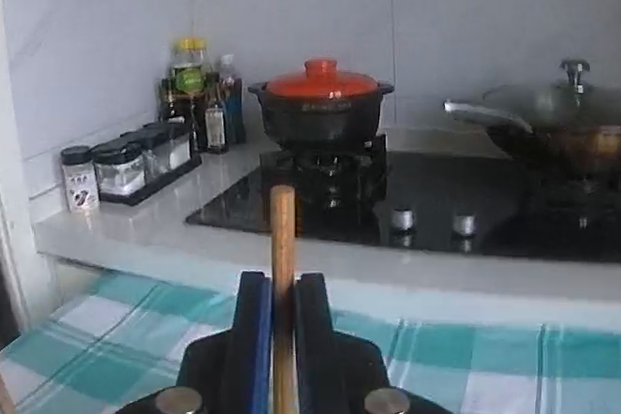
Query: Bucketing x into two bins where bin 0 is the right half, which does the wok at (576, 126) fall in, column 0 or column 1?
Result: column 0
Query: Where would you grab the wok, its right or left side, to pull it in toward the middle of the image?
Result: left
